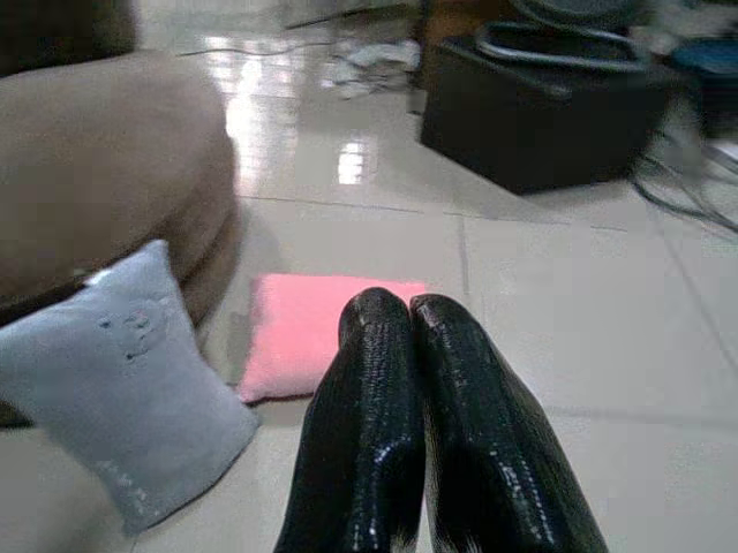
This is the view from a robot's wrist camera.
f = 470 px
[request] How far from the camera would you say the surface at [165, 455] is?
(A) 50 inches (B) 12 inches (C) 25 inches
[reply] C
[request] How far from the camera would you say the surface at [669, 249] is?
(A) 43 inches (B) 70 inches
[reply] A
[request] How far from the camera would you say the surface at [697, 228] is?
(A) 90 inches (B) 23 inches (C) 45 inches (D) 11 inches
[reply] C
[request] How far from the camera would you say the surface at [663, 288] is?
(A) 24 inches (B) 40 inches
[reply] B
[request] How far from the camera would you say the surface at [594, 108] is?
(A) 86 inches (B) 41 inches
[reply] B
